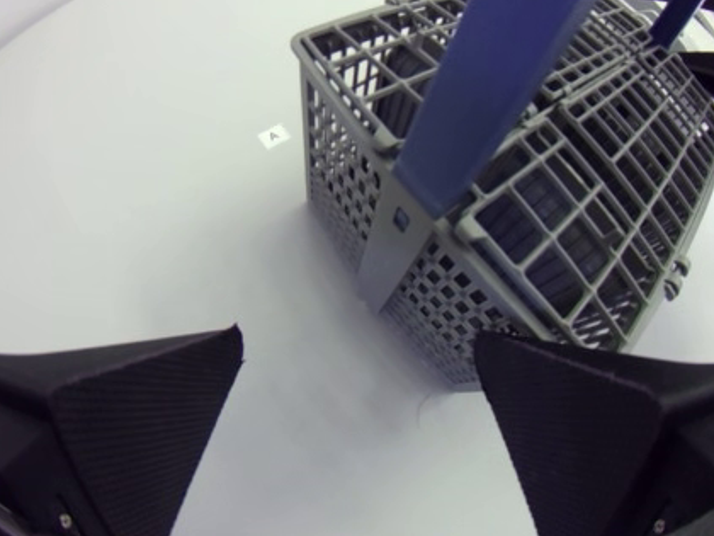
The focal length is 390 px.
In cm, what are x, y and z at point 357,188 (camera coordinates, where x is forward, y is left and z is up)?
(15.1, 0.0, 3.2)

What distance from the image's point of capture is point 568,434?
6.0 cm

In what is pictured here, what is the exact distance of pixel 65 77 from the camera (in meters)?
0.245

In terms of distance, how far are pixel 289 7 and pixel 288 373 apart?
0.309 meters

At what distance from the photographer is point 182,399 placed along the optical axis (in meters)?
0.075

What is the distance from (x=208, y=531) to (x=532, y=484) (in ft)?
0.566

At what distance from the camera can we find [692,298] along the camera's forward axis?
23.4 centimetres

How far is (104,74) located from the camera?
24.9 centimetres

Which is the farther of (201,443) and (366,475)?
(366,475)

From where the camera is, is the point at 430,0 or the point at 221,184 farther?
the point at 221,184

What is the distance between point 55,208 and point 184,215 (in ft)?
0.351

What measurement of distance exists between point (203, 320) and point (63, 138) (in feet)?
0.641

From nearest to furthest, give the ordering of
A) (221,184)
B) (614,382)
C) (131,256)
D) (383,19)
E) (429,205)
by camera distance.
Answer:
1. (614,382)
2. (429,205)
3. (383,19)
4. (131,256)
5. (221,184)

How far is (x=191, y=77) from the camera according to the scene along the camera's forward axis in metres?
0.252

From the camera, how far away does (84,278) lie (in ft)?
0.640

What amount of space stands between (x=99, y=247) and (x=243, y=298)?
0.339ft

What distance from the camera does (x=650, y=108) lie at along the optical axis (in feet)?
0.421

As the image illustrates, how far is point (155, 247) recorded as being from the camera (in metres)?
0.207

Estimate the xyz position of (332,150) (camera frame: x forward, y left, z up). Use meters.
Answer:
(0.152, 0.010, 0.048)

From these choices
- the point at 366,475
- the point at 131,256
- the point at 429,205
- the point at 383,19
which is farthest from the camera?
the point at 131,256

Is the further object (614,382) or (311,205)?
(311,205)

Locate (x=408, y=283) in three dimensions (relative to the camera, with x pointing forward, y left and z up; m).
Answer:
(0.149, -0.020, -0.006)

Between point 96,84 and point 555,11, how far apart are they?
341 millimetres
